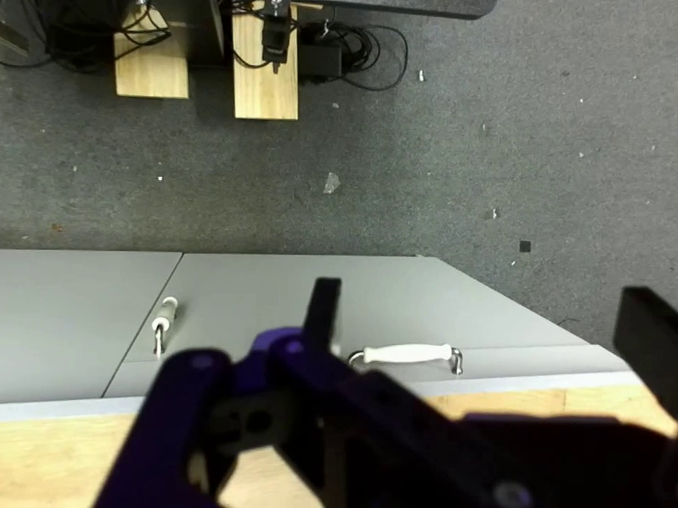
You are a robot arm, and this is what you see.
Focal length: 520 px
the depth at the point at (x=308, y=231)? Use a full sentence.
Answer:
From the viewpoint of this photo, the point at (x=308, y=231) is 50.5 inches away.
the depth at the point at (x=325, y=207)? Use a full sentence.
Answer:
From the viewpoint of this photo, the point at (x=325, y=207) is 50.5 inches away.
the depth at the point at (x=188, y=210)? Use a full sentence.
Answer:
From the viewpoint of this photo, the point at (x=188, y=210) is 48.4 inches away.
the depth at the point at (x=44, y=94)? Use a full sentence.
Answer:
From the viewpoint of this photo, the point at (x=44, y=94) is 45.2 inches away.
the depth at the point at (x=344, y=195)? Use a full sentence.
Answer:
From the viewpoint of this photo, the point at (x=344, y=195) is 50.7 inches away.
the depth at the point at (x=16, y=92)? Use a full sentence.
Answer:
From the viewpoint of this photo, the point at (x=16, y=92) is 44.9 inches away.
